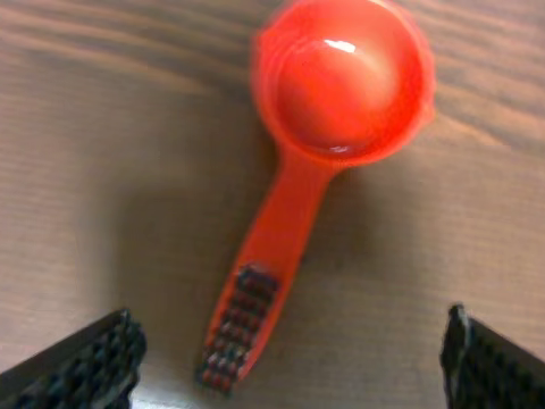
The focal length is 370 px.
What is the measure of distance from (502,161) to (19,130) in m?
0.206

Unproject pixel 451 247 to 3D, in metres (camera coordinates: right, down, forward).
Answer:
(0.078, 0.019, 0.156)

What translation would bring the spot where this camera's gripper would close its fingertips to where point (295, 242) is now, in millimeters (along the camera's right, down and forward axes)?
(3, -20, 35)

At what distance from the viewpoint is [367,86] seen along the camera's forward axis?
0.153 metres

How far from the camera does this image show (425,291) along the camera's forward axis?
152mm

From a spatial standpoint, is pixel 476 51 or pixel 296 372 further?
pixel 476 51

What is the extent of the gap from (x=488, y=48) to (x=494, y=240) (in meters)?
0.095

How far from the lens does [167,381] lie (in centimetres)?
13.9

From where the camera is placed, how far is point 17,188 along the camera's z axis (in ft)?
0.476

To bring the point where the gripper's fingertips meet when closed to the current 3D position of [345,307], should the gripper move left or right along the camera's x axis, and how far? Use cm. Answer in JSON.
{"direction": "right", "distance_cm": 2.5}

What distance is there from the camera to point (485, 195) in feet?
0.529

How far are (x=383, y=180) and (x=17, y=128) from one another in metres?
0.149

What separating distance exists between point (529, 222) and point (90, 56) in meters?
0.205

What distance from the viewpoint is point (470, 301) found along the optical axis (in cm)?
15.3

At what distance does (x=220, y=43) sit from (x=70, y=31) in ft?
0.201

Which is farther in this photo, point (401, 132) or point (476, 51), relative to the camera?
point (476, 51)

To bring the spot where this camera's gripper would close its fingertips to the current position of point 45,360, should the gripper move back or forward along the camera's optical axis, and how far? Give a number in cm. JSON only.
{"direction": "back", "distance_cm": 2.6}

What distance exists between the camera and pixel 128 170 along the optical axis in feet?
0.491

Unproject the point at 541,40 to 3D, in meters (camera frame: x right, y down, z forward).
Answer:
(0.137, -0.084, 0.177)

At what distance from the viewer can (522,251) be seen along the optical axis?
0.521 ft

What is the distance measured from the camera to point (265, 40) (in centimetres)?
13.1

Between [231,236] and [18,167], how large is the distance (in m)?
0.085

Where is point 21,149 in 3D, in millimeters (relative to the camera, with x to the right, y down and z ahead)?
(-97, -21, 148)

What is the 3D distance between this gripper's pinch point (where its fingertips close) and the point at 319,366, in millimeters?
59
